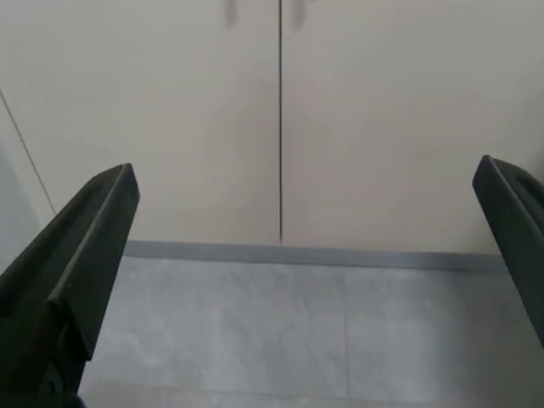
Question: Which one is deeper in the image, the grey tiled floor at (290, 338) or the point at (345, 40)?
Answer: the grey tiled floor at (290, 338)

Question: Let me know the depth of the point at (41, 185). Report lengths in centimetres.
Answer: 75.8 cm

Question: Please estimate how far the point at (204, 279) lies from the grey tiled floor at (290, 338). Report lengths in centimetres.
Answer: 21.1 cm

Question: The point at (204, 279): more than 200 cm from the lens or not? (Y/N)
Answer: N

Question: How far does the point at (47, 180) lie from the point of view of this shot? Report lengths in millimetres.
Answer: 753 mm

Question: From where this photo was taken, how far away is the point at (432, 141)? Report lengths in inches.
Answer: 25.6 in

